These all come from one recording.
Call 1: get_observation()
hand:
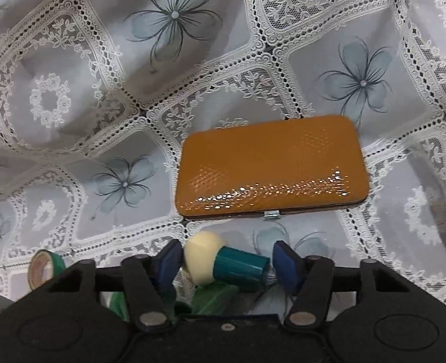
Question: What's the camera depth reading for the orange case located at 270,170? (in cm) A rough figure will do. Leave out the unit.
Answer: 19

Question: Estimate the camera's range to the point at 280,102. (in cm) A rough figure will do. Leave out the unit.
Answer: 20

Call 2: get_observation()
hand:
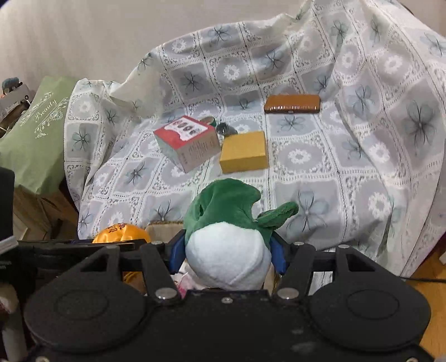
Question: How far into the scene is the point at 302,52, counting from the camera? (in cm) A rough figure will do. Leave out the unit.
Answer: 46

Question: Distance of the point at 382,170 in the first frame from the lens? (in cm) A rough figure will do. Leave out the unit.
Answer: 18

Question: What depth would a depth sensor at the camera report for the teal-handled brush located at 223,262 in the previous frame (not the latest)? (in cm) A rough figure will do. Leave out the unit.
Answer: 15

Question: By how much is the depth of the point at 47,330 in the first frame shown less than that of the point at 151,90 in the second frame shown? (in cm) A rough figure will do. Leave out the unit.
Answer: 57

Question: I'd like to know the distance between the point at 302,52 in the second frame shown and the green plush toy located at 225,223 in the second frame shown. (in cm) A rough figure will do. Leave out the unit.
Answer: 56

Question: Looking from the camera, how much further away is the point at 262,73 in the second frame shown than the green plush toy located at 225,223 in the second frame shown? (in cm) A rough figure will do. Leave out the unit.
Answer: 43

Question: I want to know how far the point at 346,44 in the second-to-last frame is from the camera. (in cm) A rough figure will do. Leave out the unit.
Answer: 16

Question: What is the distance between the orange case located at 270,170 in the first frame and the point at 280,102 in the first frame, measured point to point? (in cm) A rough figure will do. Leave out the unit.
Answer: 6

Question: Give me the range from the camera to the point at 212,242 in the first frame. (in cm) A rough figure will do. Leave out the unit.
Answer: 16

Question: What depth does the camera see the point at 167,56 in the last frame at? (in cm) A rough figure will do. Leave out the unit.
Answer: 52

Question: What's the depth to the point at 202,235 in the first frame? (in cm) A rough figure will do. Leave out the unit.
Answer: 16

